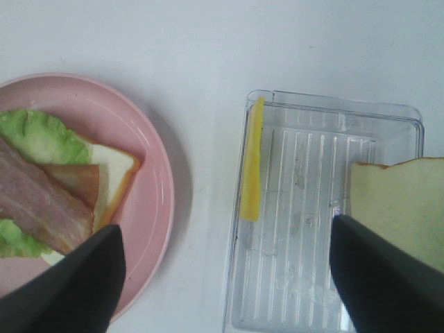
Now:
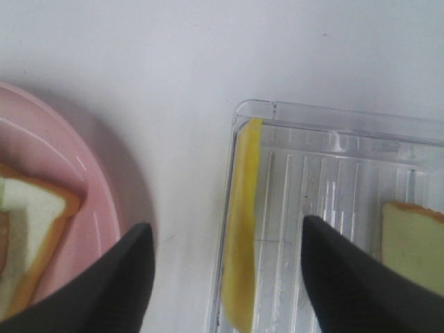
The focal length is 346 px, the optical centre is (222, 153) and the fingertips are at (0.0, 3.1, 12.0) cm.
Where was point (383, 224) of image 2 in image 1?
[351, 177]
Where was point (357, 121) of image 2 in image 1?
[334, 103]
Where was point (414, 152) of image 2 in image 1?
[374, 126]
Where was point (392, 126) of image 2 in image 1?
[359, 106]
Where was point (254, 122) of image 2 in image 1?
[260, 100]
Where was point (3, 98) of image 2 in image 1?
[88, 90]
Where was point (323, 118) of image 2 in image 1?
[309, 101]
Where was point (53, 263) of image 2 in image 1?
[123, 203]
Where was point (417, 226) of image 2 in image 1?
[374, 176]
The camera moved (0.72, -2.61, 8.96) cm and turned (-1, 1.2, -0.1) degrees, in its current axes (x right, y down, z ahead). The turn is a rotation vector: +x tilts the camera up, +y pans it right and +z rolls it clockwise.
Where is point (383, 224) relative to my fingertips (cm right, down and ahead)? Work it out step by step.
Same point in image 1: (351, 177)
Lens distortion: small
Corrected for the turn = (351, 177) rotated by (1, -1.2, 0.1) degrees = (343, 171)
Shift in y = 171 - 224 = -53 px
Pixels from centre = 171 - 153 = 18 px
Depth = (focal length · move down - pixels from centre · move ahead) / shift = (346 · (-2.61) - 18 · 8.96) / (-53) = (-903.06 - 161.28) / (-53) = -1064.34 / (-53) = 20.1 cm
Right of the camera = (x - centre x) · depth / focal length = (383 - 222) · 20.1 / 346 = 9.4 cm
Down from the camera = (y - centre y) · depth / focal length = (224 - 153) · 20.1 / 346 = 4.1 cm
From the fingertips = (right, down, depth) - fingertips = (9.4, 4.1, 20.1) - (0.0, 3.1, 12.0) = (9.4, 1.0, 8.1) cm
Is that point where the fingertips would close? no
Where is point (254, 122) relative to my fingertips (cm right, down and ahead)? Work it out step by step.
Same point in image 1: (260, 100)
Lens distortion: small
Corrected for the turn = (260, 100) rotated by (1, -1.2, 0.1) degrees = (253, 94)
Shift in y = 94 - 122 = -28 px
Pixels from centre = 94 - 153 = -59 px
Depth = (focal length · move down - pixels from centre · move ahead) / shift = (346 · (-2.61) - (-59) · 8.96) / (-28) = (-903.06 - (-528.64)) / (-28) = -374.42 / (-28) = 13.4 cm
Right of the camera = (x - centre x) · depth / focal length = (254 - 222) · 13.4 / 346 = 1.2 cm
Down from the camera = (y - centre y) · depth / focal length = (122 - 153) · 13.4 / 346 = -1.2 cm
From the fingertips = (right, down, depth) - fingertips = (1.2, -1.2, 13.4) - (0.0, 3.1, 12.0) = (1.2, -4.3, 1.4) cm
Is that point where the fingertips would close? no
